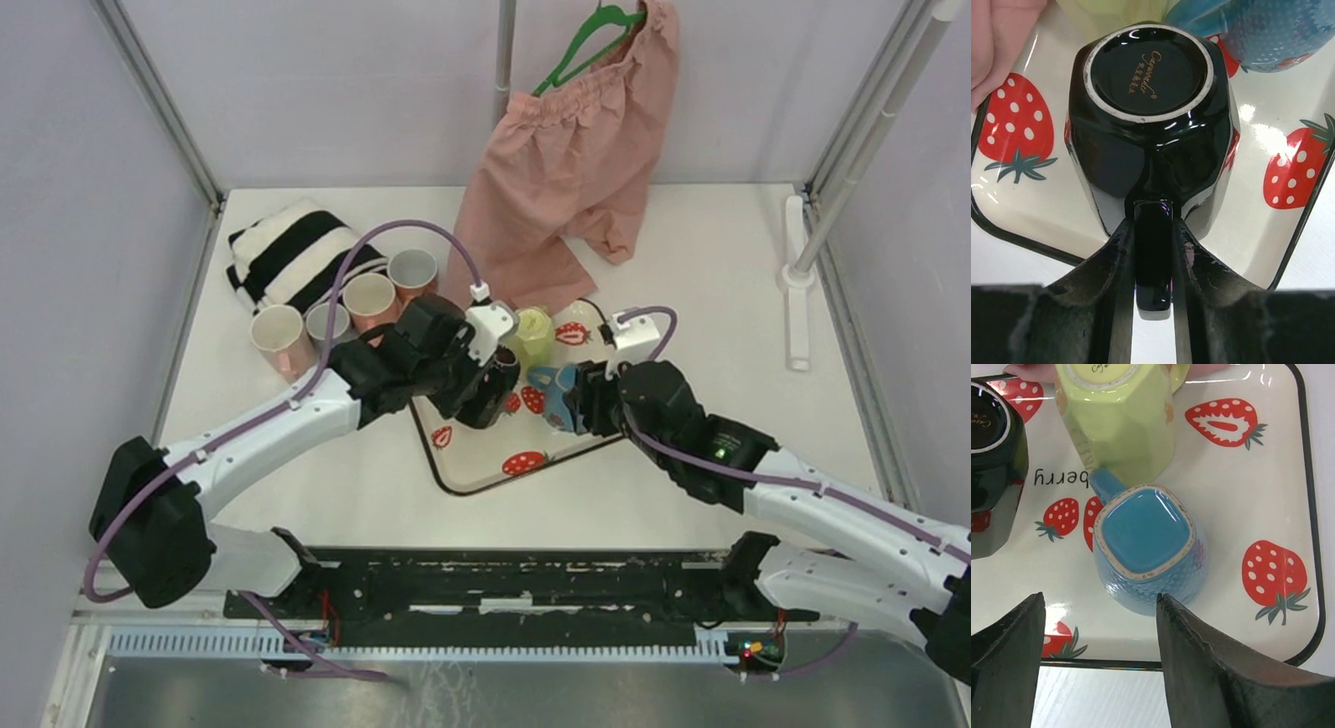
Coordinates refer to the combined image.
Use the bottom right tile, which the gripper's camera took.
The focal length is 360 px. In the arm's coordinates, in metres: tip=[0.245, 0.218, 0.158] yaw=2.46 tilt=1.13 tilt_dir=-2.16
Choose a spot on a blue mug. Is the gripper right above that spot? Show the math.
Blue mug: pixel (1148, 542)
Going straight down, the gripper lands at: (1136, 622)
Gap right in the image ≈ 0.018 m
Gap up in the image ≈ 0.035 m
Image right, in the arm's axes = (cos(yaw), sin(yaw)) = (cos(2.46), sin(2.46)) = (-0.777, 0.630)
Image up, in the arm's axes = (-sin(yaw), cos(yaw)) = (-0.630, -0.777)
Move = gap right * image right + gap up * image up = 0.018 * (-0.777, 0.630) + 0.035 * (-0.630, -0.777) = (-0.036, -0.016) m
Goal = tip + move = (0.245, 0.218) + (-0.036, -0.016) = (0.209, 0.202) m
Distance to move = sqrt((-0.036)^2 + (-0.016)^2) = 0.039 m
Lined up (within 0.02 m)? 0.039 >= 0.02, so no
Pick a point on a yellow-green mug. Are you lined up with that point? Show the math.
Yellow-green mug: pixel (1118, 407)
Going straight down, the gripper lands at: (1136, 622)
Gap right in the image ≈ 0.003 m
Gap up in the image ≈ 0.118 m
Image right, in the arm's axes = (cos(yaw), sin(yaw)) = (cos(2.46), sin(2.46)) = (-0.777, 0.630)
Image up, in the arm's axes = (-sin(yaw), cos(yaw)) = (-0.630, -0.777)
Move = gap right * image right + gap up * image up = 0.003 * (-0.777, 0.630) + 0.118 * (-0.630, -0.777) = (-0.077, -0.090) m
Goal = tip + move = (0.245, 0.218) + (-0.077, -0.090) = (0.168, 0.128) m
Distance to move = sqrt((-0.077)^2 + (-0.090)^2) = 0.118 m
Lined up (within 0.02 m)? 0.118 >= 0.02, so no
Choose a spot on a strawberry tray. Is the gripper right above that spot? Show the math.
Strawberry tray: pixel (1001, 601)
Going straight down, the gripper lands at: (1136, 622)
Gap right in the image ≈ -0.117 m
Gap up in the image ≈ 0.019 m
Image right, in the arm's axes = (cos(yaw), sin(yaw)) = (cos(2.46), sin(2.46)) = (-0.777, 0.630)
Image up, in the arm's axes = (-sin(yaw), cos(yaw)) = (-0.630, -0.777)
Move = gap right * image right + gap up * image up = -0.117 * (-0.777, 0.630) + 0.019 * (-0.630, -0.777) = (0.079, -0.088) m
Goal = tip + move = (0.245, 0.218) + (0.079, -0.088) = (0.324, 0.130) m
Distance to move = sqrt(0.079^2 + (-0.088)^2) = 0.118 m
Lined up (within 0.02 m)? 0.118 >= 0.02, so no
